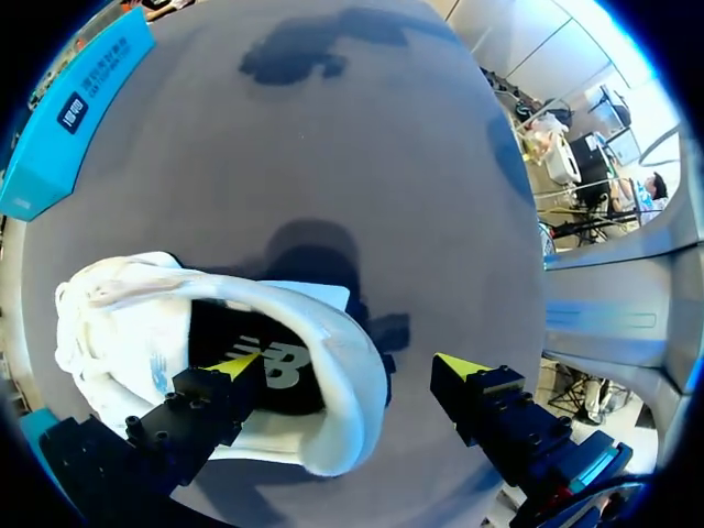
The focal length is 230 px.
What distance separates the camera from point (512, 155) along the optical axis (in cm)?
22.8

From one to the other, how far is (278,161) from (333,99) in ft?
0.31

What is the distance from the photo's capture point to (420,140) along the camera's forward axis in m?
0.20

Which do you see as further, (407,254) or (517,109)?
(517,109)

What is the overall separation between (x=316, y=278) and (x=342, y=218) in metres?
0.05

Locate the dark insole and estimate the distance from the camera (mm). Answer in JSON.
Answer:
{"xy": [226, 328], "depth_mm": 130}

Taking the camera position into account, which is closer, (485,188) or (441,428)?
(441,428)

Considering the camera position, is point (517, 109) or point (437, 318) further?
point (517, 109)

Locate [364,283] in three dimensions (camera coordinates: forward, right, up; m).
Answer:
(0.180, 0.011, -0.011)

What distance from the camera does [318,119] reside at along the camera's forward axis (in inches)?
7.35

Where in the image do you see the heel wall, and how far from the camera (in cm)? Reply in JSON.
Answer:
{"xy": [358, 418], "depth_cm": 6.7}

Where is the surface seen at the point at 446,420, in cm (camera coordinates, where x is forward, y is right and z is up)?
(18.2, 9.6, -15.1)

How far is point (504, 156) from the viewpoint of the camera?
0.735 ft

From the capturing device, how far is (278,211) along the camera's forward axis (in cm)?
17.4

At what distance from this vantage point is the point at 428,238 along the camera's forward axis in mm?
193

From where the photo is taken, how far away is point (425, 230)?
0.19 meters

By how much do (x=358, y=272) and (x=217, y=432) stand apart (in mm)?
147

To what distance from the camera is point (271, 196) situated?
174mm
